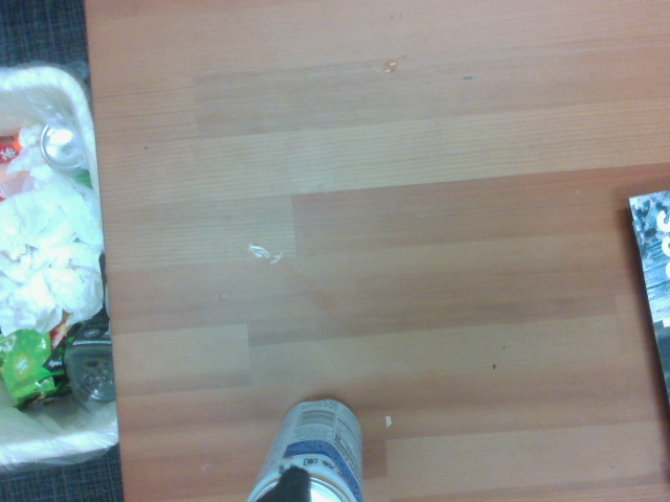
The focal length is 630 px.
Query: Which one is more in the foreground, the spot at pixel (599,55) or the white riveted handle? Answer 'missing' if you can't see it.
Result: missing
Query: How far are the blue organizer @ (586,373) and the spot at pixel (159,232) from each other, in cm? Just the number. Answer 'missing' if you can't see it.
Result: missing
Query: How far off is the spot at pixel (571,66) from whoever took this picture, in cm? Just the number.
Result: 46.4
Query: distance from camera to the spot at pixel (353,183), in cm? Just the number.
Result: 46.0
Query: For this image, is the camera closer to the spot at pixel (597,218) or not, when compared with the bin? True or false? Answer 'missing' if you can't see it.
Result: True.
